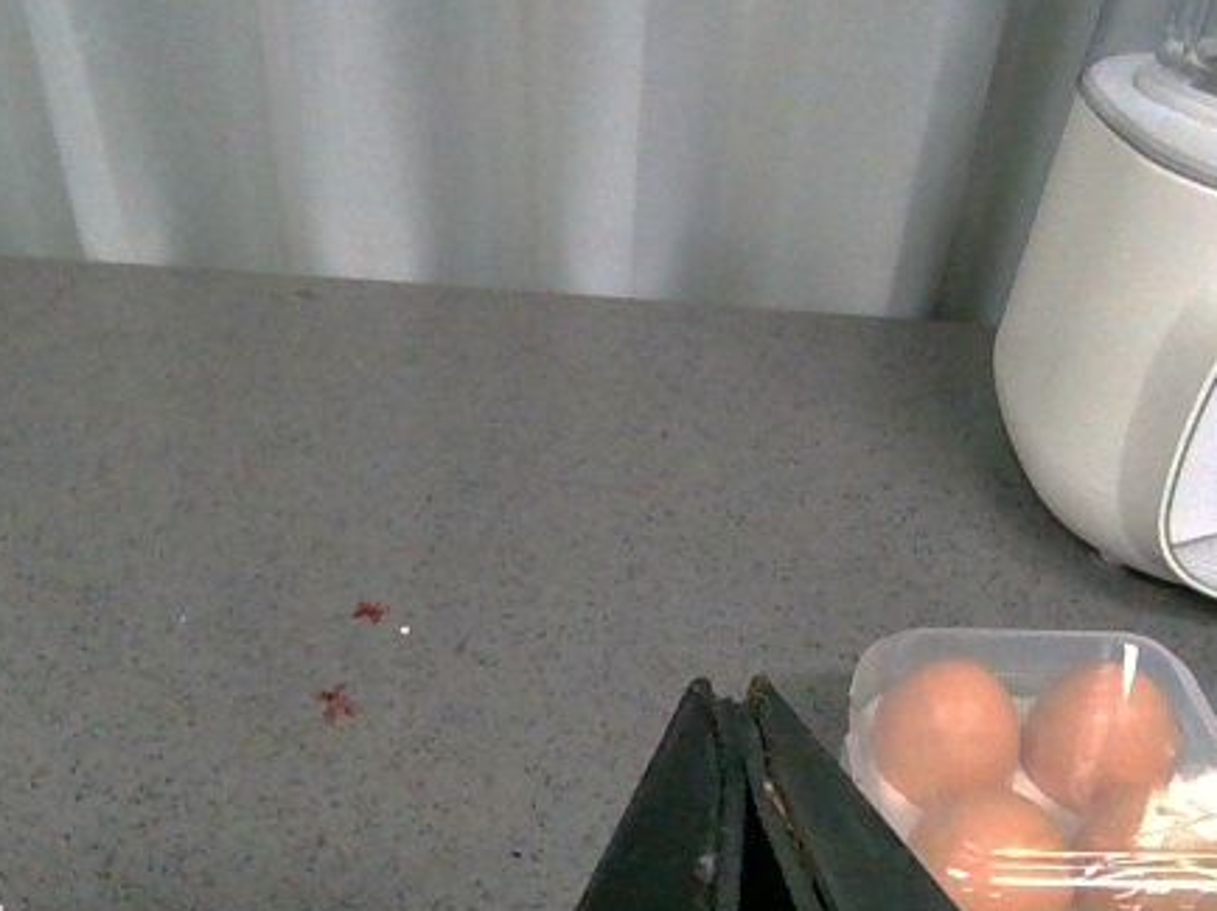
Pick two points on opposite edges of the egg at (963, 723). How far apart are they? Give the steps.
Actual size ≈ 4.2 cm
Endpoints: (872, 749), (1015, 710)
Size in pixels = sqrt((1015 - 872)^2 + (749 - 710)^2) = 148 px
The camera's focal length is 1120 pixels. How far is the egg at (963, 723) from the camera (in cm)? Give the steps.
Distance = focal length * actual size / size in pixels = 1120 * 4.2 / 148 = 31.8 cm
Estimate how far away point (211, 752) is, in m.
0.356
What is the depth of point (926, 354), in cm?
62.8
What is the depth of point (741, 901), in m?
0.081
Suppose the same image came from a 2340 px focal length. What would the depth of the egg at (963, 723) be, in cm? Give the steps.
Distance = focal length * actual size / size in pixels = 2340 * 4.2 / 148 = 66.4 cm
